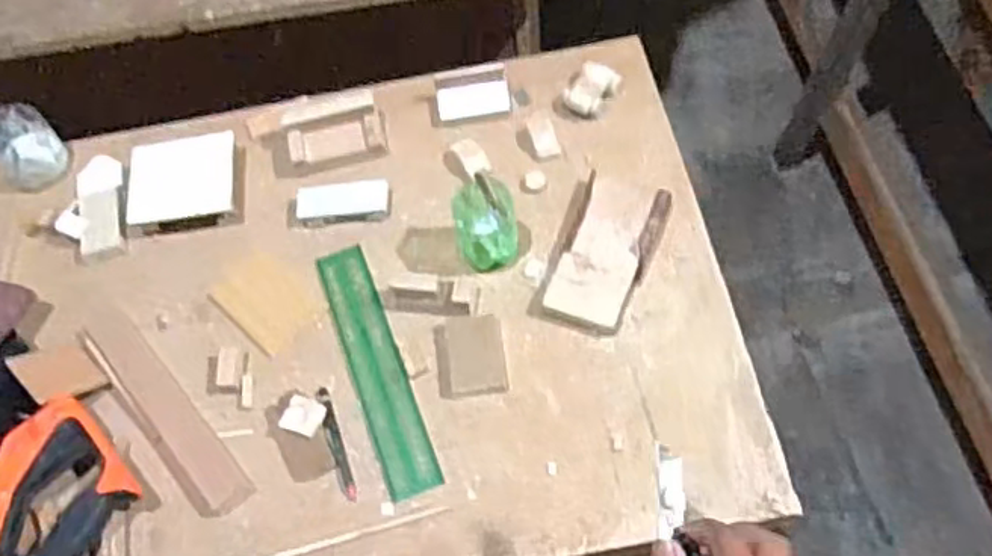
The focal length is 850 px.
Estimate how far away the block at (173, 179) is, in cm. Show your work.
Edges: (127, 181), (234, 181)
Physical size ≈ 10.7 cm
Size in pixels = 234 - 127 = 107 px
Depth = focal length * physical size / size in pixels = 850 * 10.7 / 107 = 85.0 cm
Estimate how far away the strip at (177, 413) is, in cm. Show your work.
Edges: (93, 314), (234, 508)
Physical size ≈ 21.4 cm
Size in pixels = sqrt((234 - 93)^2 + (508 - 314)^2) = 240 px
Depth = focal length * physical size / size in pixels = 850 * 21.4 / 240 = 75.8 cm
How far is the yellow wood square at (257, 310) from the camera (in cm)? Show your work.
Edges: (229, 264), (298, 333)
Physical size ≈ 9.4 cm
Size in pixels = sqrt((298 - 229)^2 + (333 - 264)^2) = 98 px
Depth = focal length * physical size / size in pixels = 850 * 9.4 / 98 = 81.5 cm
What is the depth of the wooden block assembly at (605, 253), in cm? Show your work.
Edges: (635, 185), (578, 323)
Physical size ≈ 14.0 cm
Size in pixels = sqrt((635 - 578)^2 + (323 - 185)^2) = 149 px
Depth = focal length * physical size / size in pixels = 850 * 14.0 / 149 = 79.9 cm
